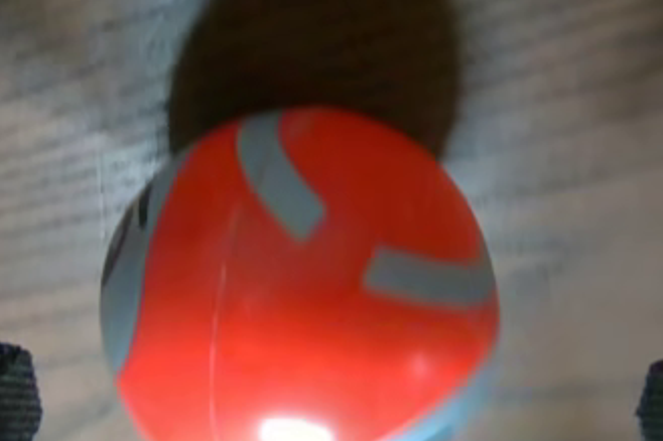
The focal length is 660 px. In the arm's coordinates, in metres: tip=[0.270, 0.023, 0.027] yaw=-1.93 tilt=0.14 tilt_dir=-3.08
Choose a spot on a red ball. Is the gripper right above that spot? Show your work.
Red ball: at (301, 311)
Where the gripper would land: (331, 406)
Error right in the picture ≈ -0.004 m
Error up in the picture ≈ 0.022 m
Picture right, in the arm's axes = (cos(yaw), sin(yaw)) = (cos(-1.93), sin(-1.93)) = (-0.352, -0.936)
Picture up, in the arm's axes = (-sin(yaw), cos(yaw)) = (0.936, -0.352)
Move = error right × picture right + error up × picture up = -0.004 × (-0.352, -0.936) + 0.022 × (0.936, -0.352) = (0.022, -0.004) m
New position = tip + move = (0.270, 0.023) + (0.022, -0.004) = (0.292, 0.019) m
Distance to move = √(0.022² + (-0.004)²) = 0.022 m
Lined up (within 0.02 m)? 0.022 ≥ 0.02, so no
